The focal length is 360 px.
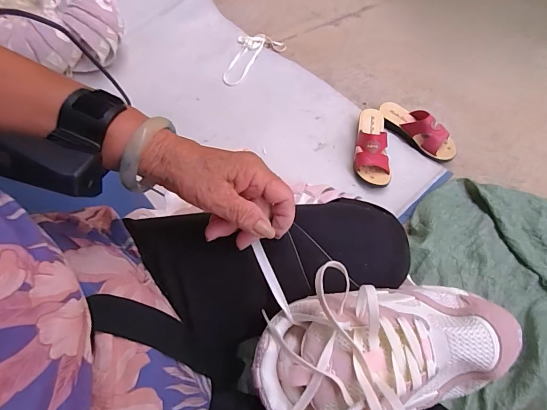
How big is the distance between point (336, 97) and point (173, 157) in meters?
0.81

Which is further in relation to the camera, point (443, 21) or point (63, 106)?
point (443, 21)

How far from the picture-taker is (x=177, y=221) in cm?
39.3

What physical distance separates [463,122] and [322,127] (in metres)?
0.39

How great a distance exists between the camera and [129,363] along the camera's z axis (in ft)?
0.87

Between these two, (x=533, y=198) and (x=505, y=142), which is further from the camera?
(x=505, y=142)

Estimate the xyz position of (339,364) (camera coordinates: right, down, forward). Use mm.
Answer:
(55, 131, 291)

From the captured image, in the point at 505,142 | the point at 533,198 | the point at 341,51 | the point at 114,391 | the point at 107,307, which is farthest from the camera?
the point at 341,51

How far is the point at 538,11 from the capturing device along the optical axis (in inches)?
46.44

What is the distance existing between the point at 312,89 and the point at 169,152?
0.83m

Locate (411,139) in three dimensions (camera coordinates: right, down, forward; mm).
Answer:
(362, -172, 918)

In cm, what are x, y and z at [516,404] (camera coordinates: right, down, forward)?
(42.5, 34.9, 60.0)

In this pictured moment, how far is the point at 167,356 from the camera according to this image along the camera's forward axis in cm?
29.8

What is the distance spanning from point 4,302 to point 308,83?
98.5cm

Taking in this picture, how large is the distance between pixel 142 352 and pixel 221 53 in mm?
1007

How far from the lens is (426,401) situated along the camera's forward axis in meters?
0.30

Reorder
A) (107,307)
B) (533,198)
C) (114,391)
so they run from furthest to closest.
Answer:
1. (533,198)
2. (107,307)
3. (114,391)

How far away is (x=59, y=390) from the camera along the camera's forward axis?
197 mm

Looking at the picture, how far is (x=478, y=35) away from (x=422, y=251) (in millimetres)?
873

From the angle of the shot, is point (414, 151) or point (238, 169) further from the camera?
point (414, 151)

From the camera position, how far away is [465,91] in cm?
100.4

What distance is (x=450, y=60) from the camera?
3.536ft

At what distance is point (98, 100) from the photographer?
290 mm
